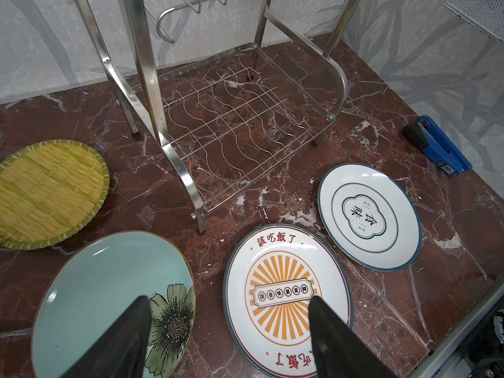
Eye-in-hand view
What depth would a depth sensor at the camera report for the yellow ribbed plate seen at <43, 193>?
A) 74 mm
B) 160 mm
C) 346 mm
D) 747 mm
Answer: C
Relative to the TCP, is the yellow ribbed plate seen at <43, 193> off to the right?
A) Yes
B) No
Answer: B
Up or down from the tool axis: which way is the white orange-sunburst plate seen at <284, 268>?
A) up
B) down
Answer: B
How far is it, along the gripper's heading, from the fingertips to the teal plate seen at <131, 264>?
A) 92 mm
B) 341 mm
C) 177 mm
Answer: C
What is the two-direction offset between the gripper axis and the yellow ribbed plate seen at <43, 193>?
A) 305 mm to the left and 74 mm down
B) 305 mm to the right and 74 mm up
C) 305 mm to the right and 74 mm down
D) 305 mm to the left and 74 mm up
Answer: A
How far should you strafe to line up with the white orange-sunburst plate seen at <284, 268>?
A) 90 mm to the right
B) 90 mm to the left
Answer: A
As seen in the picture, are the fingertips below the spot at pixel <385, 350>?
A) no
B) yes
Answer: A
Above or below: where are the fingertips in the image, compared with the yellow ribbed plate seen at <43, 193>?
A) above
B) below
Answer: B
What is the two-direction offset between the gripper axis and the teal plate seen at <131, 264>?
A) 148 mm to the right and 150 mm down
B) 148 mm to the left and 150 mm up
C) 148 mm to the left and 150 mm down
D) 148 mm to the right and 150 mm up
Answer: C
